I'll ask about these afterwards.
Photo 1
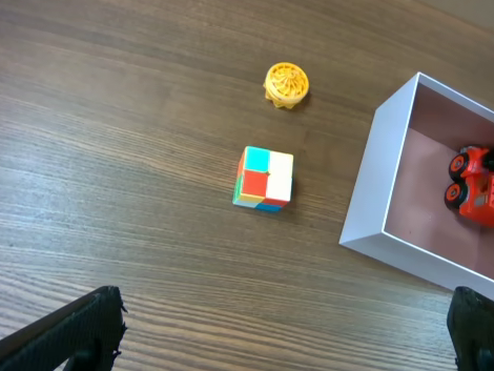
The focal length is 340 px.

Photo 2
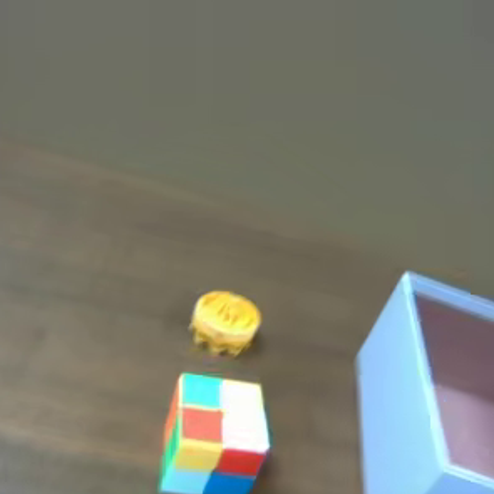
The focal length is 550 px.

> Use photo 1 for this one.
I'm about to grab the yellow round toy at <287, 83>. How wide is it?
50 mm.
